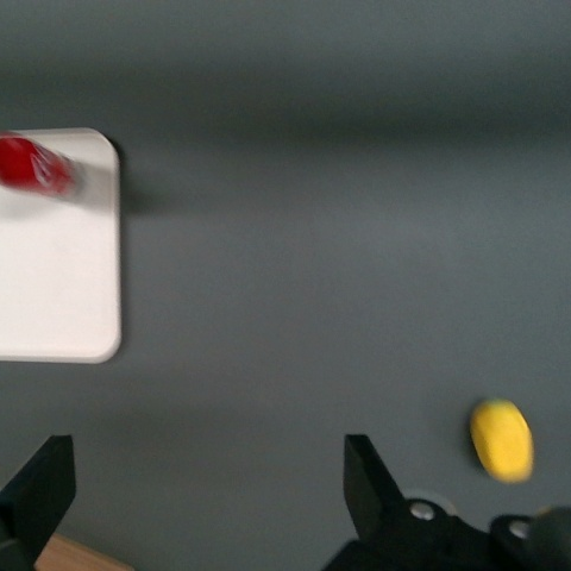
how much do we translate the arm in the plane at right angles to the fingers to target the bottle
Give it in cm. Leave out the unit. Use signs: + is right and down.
(-18.1, -13.0)
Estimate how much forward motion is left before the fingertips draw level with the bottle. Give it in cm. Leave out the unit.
25.2
